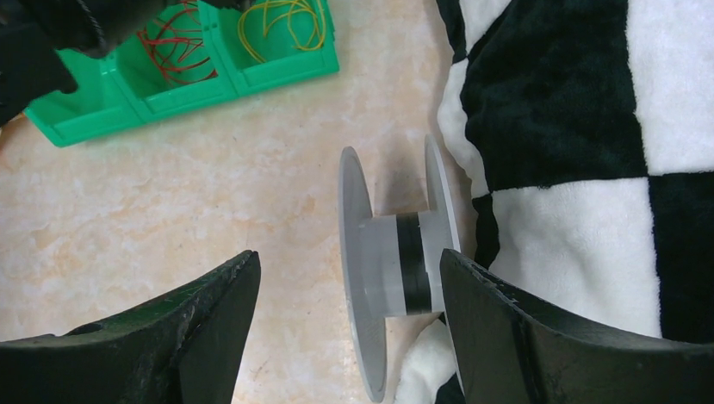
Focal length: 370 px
From the camera's viewpoint, is pixel (437, 282) closer in than pixel (642, 148)? (yes/no) Answer: No.
the depth at pixel (326, 326), in millimetres? Answer: It's roughly 403mm from the lens.
Tell me how far into the scene pixel (522, 256) sits, measured from the camera. (Unit: millimetres) Answer: Depth: 266mm.
How distant is pixel (326, 326) from pixel (36, 202), in millimetres? Answer: Best guess: 417mm.
Compute the depth of pixel (123, 71) in camera coordinates. (Unit: millimetres) Answer: That's 398mm.
Tell me how far into the scene pixel (382, 118) sits, measured from the camera. (Unit: millimetres) Answer: Pixel (382, 118) sits about 431mm away.
What's the camera depth reading for pixel (36, 202), in millimetres? Answer: About 483mm from the camera.
